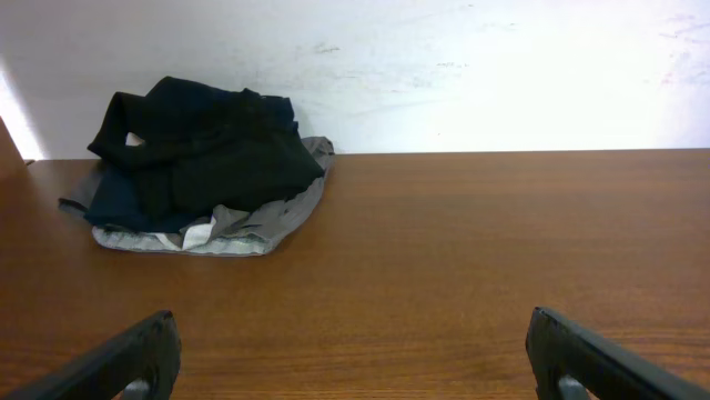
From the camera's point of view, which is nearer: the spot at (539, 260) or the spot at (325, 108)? spot at (539, 260)
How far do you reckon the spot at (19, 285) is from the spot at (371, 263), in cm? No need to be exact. 35
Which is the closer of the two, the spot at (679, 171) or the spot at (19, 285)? spot at (19, 285)
